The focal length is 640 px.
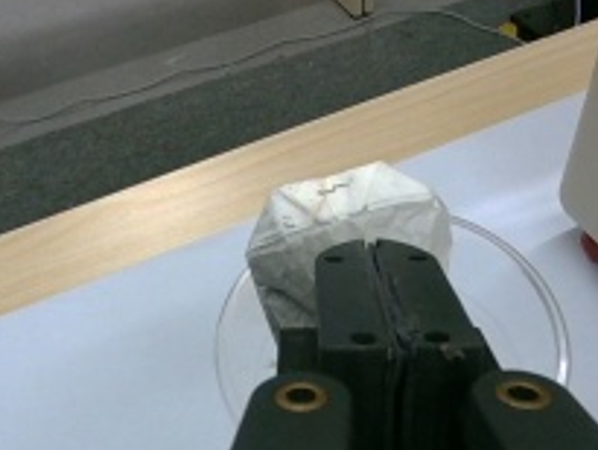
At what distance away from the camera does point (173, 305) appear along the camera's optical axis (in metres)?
0.257

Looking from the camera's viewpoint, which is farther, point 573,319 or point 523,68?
point 523,68

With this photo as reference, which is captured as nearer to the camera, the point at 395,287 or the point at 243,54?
the point at 395,287

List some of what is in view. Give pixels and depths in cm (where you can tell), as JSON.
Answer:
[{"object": "crumpled paper wad", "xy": [345, 220], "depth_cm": 14.4}, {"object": "clear dish", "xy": [535, 322]}]

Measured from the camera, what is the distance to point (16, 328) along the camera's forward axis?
0.842ft

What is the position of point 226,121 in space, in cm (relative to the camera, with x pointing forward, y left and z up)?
(145.8, 16.4, 23.4)

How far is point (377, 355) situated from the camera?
8.2cm

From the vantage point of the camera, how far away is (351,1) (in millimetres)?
1705

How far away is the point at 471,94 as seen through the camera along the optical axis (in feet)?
1.194

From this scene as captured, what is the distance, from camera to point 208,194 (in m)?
0.329

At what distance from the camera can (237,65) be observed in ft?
5.275

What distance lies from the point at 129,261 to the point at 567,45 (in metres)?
0.290

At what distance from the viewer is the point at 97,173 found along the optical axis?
1.373m

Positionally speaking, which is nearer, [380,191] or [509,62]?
[380,191]

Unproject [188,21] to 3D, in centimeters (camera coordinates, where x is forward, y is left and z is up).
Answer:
(178.2, 30.5, 55.9)

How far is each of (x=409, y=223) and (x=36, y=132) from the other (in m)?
1.502

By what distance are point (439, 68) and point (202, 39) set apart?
2.076ft

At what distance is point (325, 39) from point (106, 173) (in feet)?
2.192
